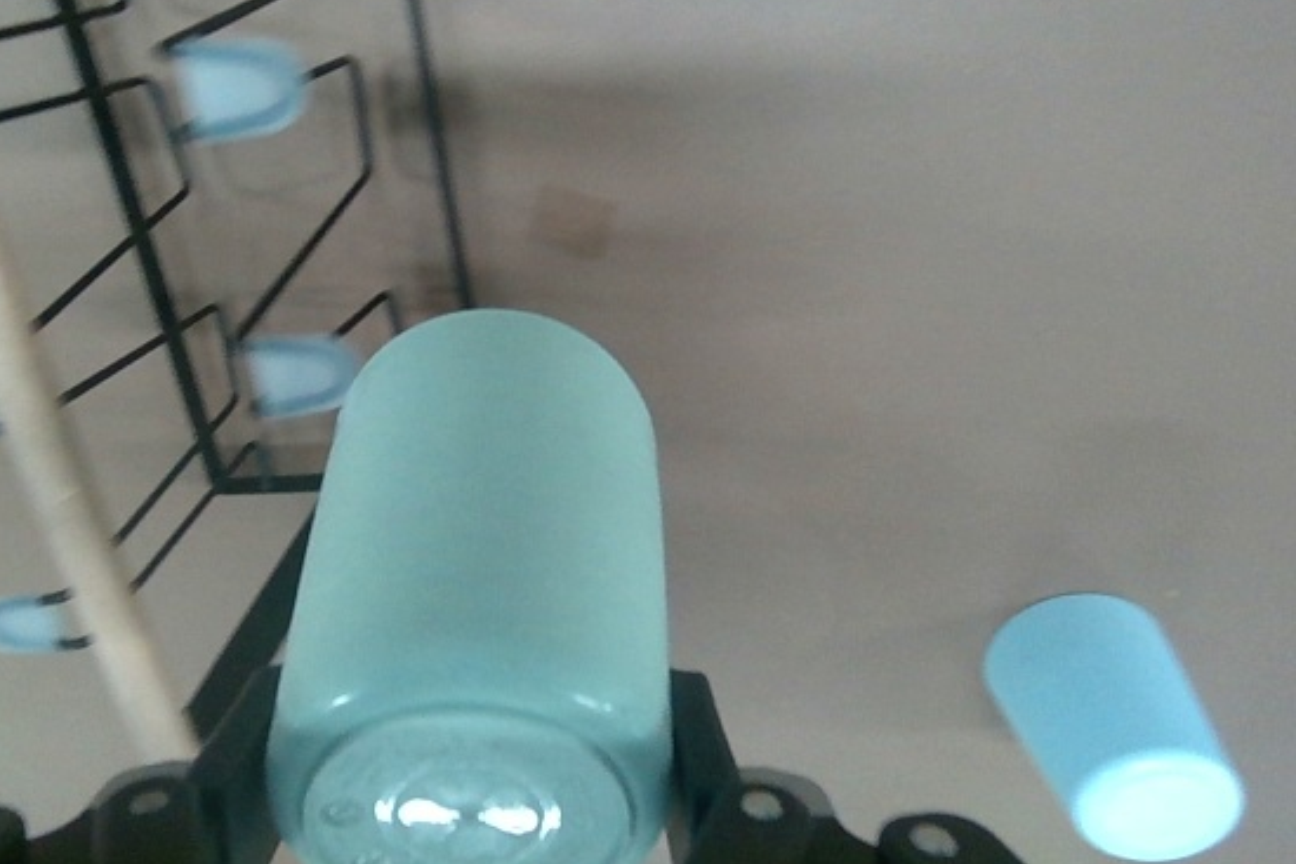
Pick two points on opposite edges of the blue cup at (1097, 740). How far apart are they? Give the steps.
Actual size ≈ 7.0 cm
Edges: (1043, 775), (1190, 682)
Size in pixels = √((1190 − 1043)² + (775 − 682)²) = 174 px
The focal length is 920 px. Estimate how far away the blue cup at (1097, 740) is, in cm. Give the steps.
Distance = focal length × actual size / size in pixels = 920 × 7.0 / 174 = 37.0 cm
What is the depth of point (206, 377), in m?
0.40
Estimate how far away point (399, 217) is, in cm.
35.7
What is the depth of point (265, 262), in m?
0.37
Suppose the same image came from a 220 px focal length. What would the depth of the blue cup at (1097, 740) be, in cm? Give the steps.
Distance = focal length × actual size / size in pixels = 220 × 7.0 / 174 = 8.9 cm
